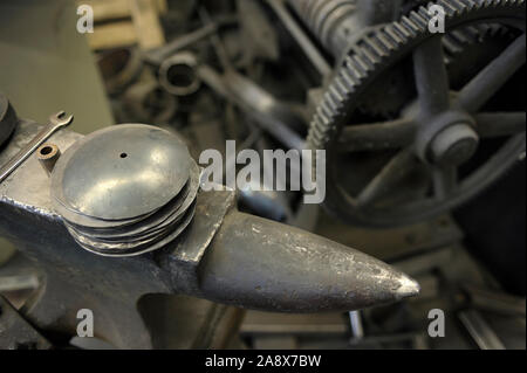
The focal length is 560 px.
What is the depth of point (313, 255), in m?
0.58
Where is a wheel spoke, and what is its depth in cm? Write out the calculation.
Position in the image: (431, 77)
Edge pixels: (429, 41), (433, 114)
Apparent size = sqrt((433 - 429)**2 + (114 - 41)**2) = 73 px
True size ~ 9.5 cm
Depth = focal length * true size / apparent size = 560 * 9.5 / 73 = 72.9 cm
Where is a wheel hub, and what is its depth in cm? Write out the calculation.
Position in the image: (447, 139)
Edge pixels: (418, 153), (473, 126)
Apparent size = sqrt((473 - 418)**2 + (153 - 126)**2) = 61 px
True size ~ 8.5 cm
Depth = focal length * true size / apparent size = 560 * 8.5 / 61 = 78.0 cm
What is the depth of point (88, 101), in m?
1.01
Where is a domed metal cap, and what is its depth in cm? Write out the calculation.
Position in the image: (122, 172)
Edge pixels: (52, 187), (190, 157)
Apparent size = sqrt((190 - 52)**2 + (187 - 157)**2) = 141 px
True size ~ 13.6 cm
Depth = focal length * true size / apparent size = 560 * 13.6 / 141 = 54.0 cm
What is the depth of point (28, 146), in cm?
61.6
